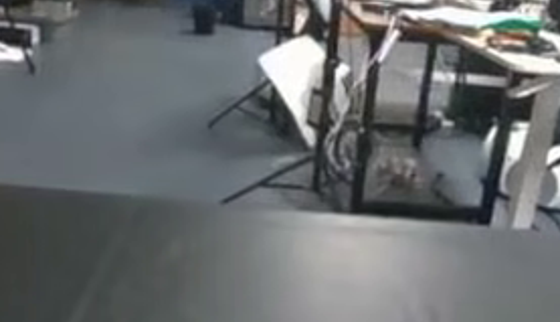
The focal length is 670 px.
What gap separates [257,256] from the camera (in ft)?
1.844

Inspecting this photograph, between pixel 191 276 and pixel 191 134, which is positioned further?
pixel 191 134

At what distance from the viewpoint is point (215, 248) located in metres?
0.572

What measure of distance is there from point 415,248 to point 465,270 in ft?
0.168

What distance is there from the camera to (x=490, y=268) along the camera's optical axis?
1.891 feet

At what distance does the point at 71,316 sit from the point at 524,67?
1.215 m

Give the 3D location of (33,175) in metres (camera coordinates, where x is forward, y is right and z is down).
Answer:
(2.747, -1.031, 0.061)

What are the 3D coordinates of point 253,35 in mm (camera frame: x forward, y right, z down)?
(5961, -238, -1097)

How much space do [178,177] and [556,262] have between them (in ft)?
7.659

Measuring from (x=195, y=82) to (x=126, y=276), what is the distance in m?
3.866

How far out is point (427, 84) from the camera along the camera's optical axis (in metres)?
3.495

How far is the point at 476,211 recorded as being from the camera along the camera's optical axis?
2.550 m

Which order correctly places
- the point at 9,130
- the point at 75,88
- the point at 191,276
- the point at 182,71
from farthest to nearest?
the point at 182,71
the point at 75,88
the point at 9,130
the point at 191,276

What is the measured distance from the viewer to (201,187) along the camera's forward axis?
2.725 metres

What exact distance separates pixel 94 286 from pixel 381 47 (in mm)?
1800

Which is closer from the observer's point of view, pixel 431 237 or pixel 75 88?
pixel 431 237

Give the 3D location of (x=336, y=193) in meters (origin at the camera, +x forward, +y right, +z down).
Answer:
(2.648, 0.222, 0.132)

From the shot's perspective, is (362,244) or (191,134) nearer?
(362,244)

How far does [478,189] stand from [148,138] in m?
1.560

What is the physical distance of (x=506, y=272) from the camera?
57.1 centimetres

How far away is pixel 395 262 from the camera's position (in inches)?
22.60

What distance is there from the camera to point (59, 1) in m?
6.015

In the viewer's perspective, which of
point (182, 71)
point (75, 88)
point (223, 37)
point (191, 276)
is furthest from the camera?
point (223, 37)
